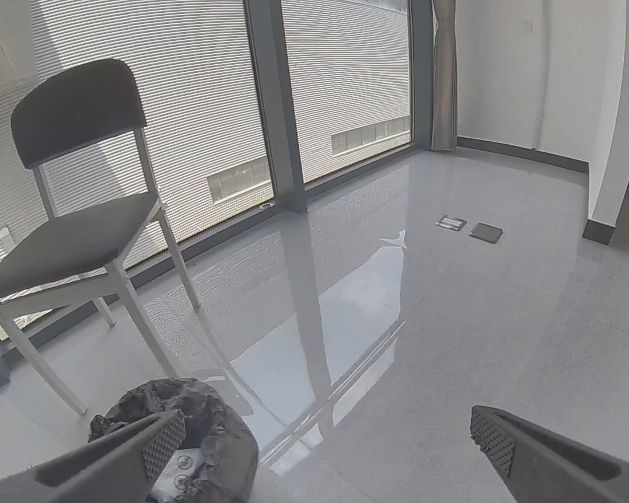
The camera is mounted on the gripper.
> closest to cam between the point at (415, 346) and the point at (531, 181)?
The point at (415, 346).
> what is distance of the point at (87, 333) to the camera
3.0 ft.
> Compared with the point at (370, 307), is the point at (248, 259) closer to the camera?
No.
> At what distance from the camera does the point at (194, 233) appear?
4.4 ft.
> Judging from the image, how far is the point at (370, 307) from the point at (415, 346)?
0.6 ft.
